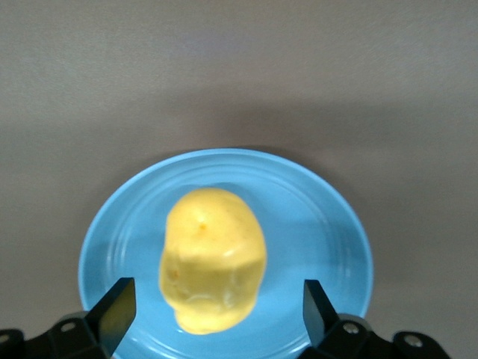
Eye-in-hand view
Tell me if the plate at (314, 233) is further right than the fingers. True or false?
True.

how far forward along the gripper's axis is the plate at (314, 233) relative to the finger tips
Approx. 0.043 metres.

